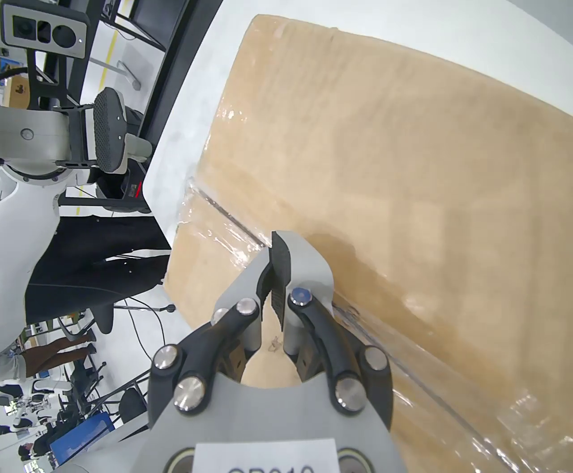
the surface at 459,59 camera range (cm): 19.3
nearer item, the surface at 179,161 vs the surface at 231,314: surface at 231,314
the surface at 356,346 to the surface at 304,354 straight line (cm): 1.9
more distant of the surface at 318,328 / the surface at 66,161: surface at 66,161
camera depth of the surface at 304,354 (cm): 8.0
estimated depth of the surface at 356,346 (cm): 7.4
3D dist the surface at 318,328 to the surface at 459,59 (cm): 29.1
